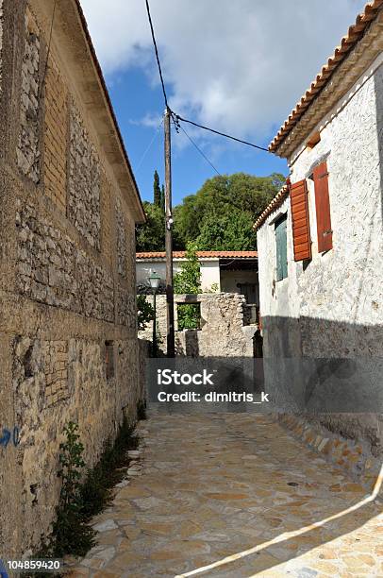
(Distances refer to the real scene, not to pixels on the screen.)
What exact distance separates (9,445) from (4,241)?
1.31 meters

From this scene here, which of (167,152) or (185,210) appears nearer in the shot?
(167,152)

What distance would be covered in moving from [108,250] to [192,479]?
367 centimetres

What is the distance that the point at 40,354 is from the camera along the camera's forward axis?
372cm

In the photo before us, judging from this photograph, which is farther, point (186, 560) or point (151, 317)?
point (151, 317)

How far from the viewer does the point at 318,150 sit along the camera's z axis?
24.4ft

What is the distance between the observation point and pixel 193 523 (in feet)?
15.2

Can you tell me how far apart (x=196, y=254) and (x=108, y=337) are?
15.8 metres

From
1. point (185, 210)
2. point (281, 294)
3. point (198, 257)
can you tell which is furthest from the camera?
point (185, 210)

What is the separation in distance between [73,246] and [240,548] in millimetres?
3329

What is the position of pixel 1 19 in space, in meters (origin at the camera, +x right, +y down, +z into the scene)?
(-1.29, -1.82, 3.21)

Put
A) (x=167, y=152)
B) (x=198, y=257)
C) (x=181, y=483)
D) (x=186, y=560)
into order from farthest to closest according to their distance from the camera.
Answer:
(x=198, y=257) → (x=167, y=152) → (x=181, y=483) → (x=186, y=560)

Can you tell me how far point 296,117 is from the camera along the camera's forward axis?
7.42 metres

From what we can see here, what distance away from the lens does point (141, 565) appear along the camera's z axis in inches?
147

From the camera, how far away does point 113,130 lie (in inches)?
270

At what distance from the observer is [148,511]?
4.97 meters

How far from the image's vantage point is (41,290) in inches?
152

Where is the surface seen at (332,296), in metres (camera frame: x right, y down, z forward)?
(2.08, 0.10, 6.99)

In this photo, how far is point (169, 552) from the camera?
3975 mm

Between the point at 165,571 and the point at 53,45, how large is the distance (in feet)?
15.6

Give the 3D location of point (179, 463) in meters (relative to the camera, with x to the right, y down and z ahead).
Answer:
(-0.17, 2.57, 7.00)

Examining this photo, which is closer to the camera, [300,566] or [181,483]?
[300,566]

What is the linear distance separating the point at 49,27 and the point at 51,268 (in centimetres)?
226
